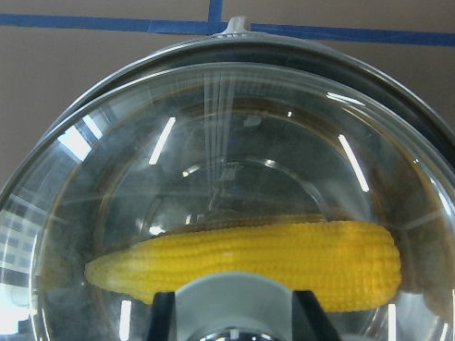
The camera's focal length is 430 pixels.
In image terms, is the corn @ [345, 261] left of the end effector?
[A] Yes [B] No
B
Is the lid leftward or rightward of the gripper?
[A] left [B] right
B
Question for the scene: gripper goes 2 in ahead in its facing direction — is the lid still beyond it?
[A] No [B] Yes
B
